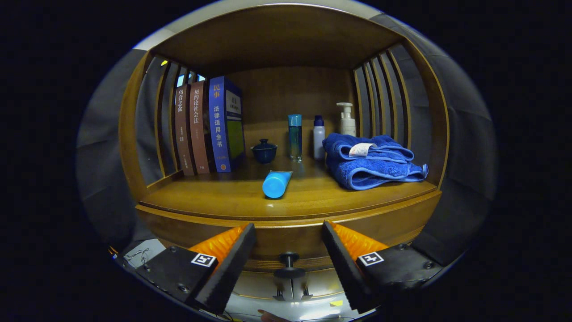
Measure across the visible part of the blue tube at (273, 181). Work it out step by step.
Real size ≈ 3.1 cm
Opposite edges: (265, 178), (286, 187)
Apparent size = √((286 − 265)² + (187 − 178)²) = 23 px
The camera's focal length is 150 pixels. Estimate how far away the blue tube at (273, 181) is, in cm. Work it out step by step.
Distance from the camera = focal length × real size ÷ apparent size = 150 × 3.1 ÷ 23 = 20.2 cm
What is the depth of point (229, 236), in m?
0.108
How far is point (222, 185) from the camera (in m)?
0.245
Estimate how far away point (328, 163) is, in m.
0.290
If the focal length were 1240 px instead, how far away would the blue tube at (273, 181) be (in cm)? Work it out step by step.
Distance from the camera = focal length × real size ÷ apparent size = 1240 × 3.1 ÷ 23 = 167.1 cm
